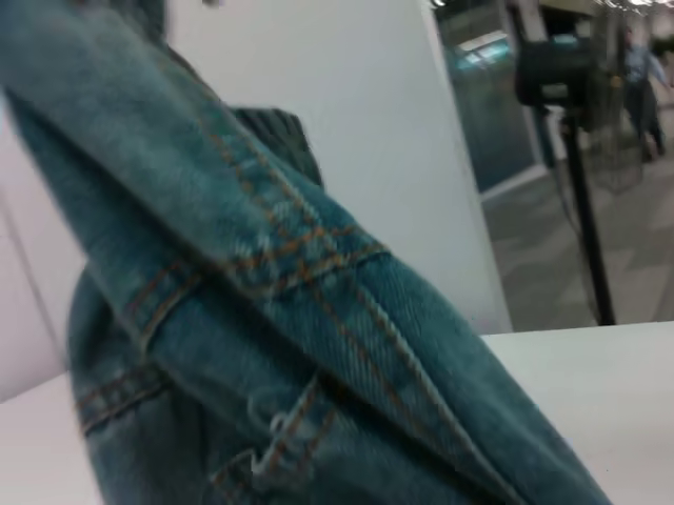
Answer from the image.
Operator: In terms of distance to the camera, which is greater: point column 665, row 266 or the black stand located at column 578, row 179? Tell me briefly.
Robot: Point column 665, row 266, I'd say.
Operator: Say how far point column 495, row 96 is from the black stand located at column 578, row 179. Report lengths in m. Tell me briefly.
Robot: I'd say 3.751 m.
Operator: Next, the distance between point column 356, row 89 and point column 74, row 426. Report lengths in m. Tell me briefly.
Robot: Roughly 0.492 m.
